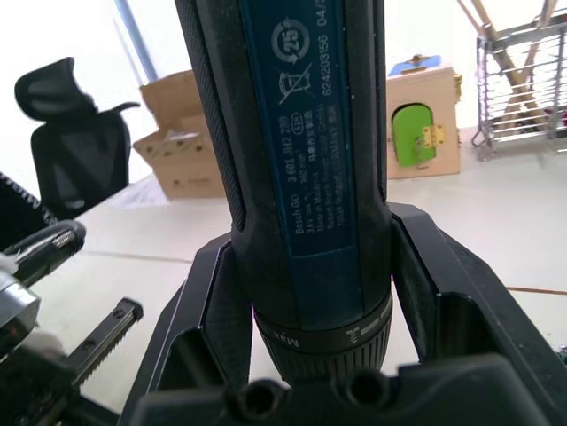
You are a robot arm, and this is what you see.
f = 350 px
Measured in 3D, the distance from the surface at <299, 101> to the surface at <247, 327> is 2.2in.
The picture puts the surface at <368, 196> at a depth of 2.7in.
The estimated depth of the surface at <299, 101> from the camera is 2.3in.
